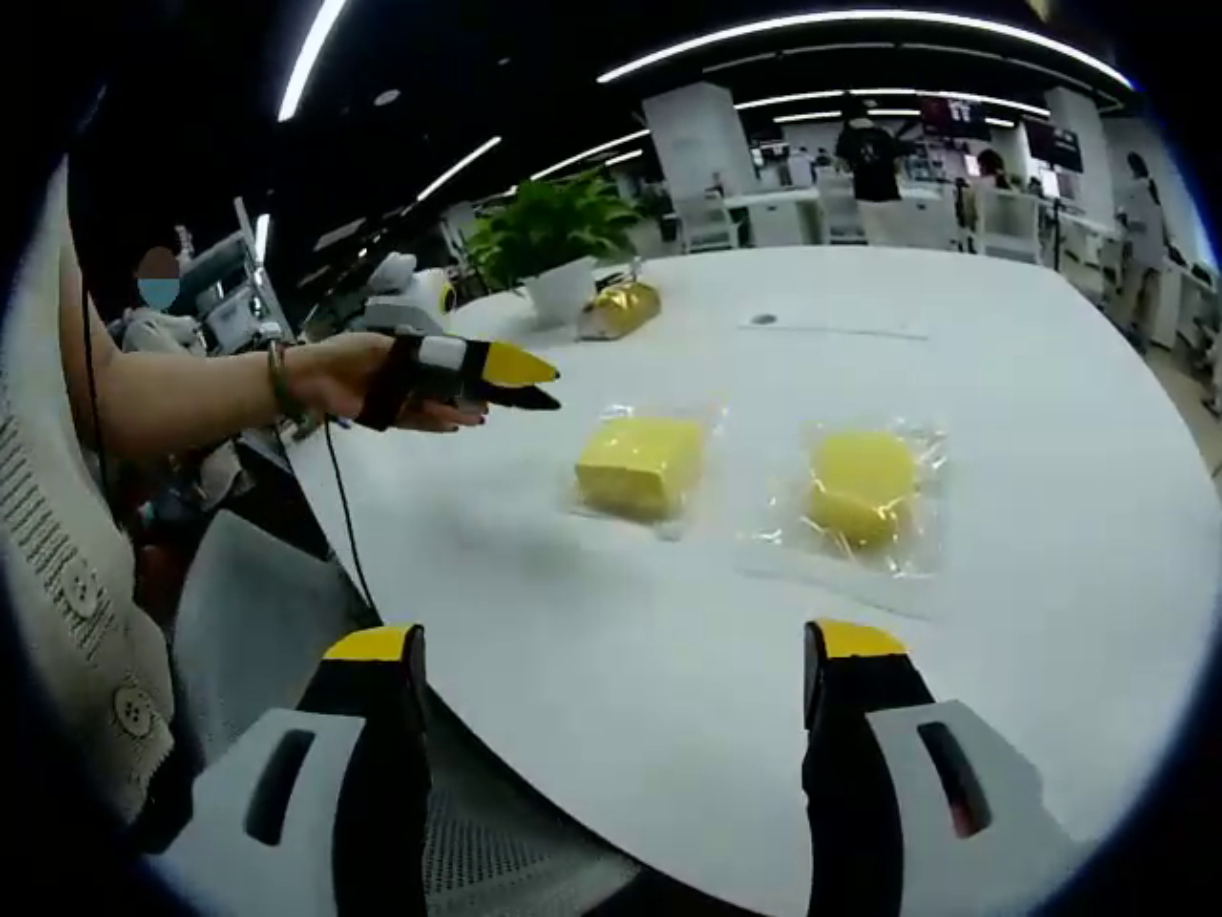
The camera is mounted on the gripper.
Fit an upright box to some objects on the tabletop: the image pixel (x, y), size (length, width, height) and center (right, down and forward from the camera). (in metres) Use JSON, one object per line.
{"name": "yellow packaged sponge", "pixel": [865, 482], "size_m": [0.070, 0.064, 0.044], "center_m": [0.166, 0.023, 0.228]}

